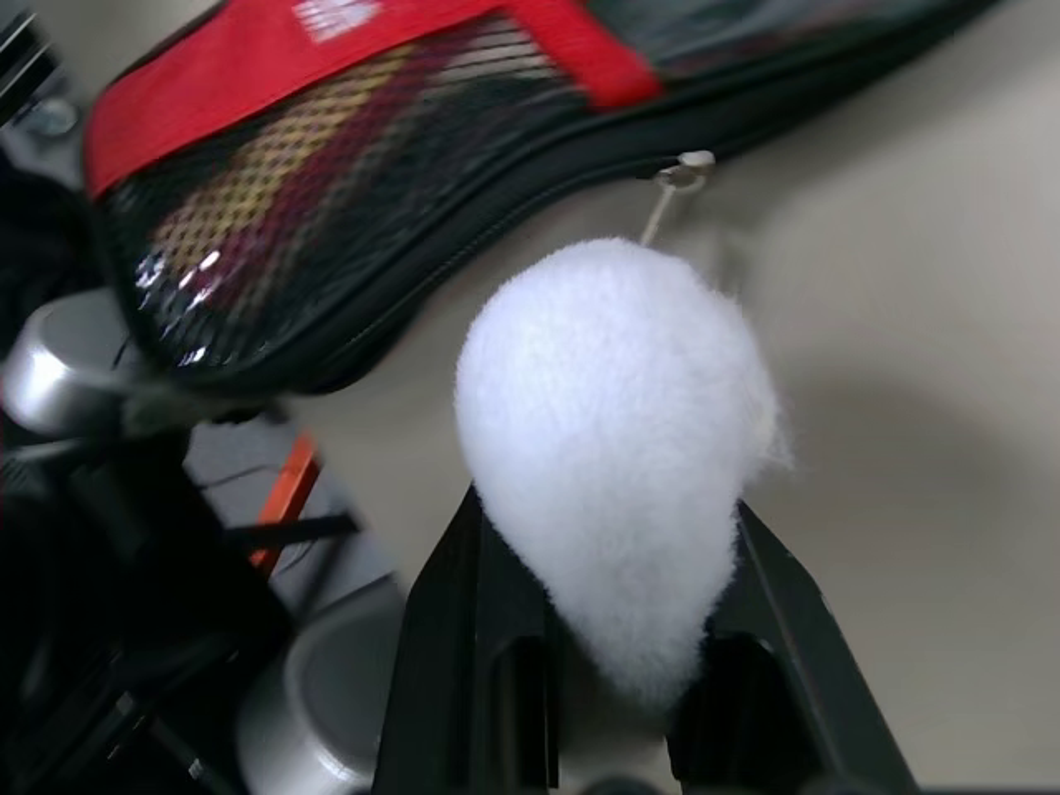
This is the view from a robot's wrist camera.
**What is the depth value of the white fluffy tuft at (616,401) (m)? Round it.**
I'd say 0.06 m.

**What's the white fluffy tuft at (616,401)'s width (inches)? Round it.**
1 in, roughly.

